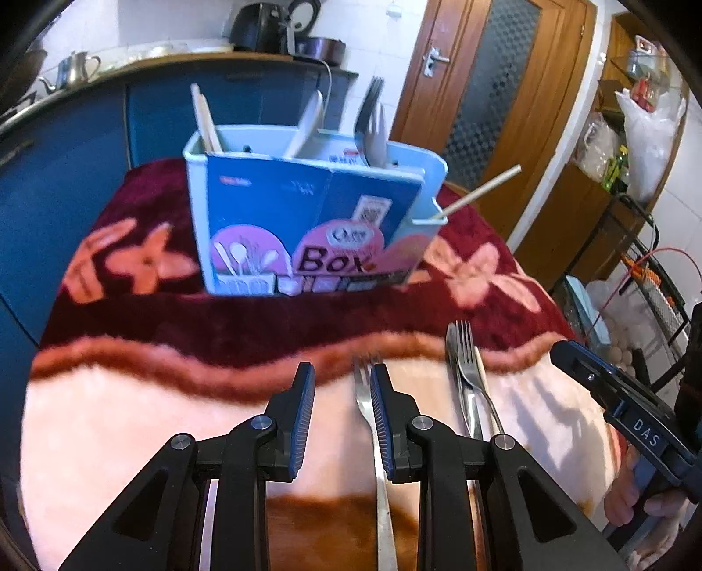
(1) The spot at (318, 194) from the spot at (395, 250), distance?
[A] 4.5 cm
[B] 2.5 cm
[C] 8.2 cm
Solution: C
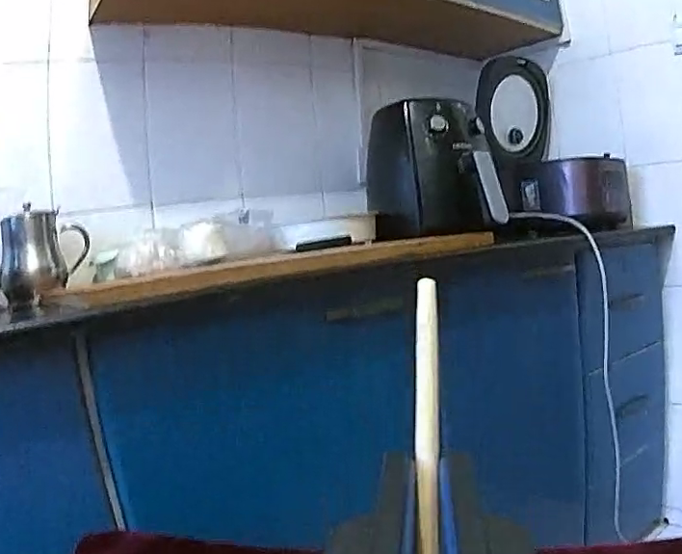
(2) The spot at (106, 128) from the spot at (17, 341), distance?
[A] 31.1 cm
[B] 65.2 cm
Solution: B
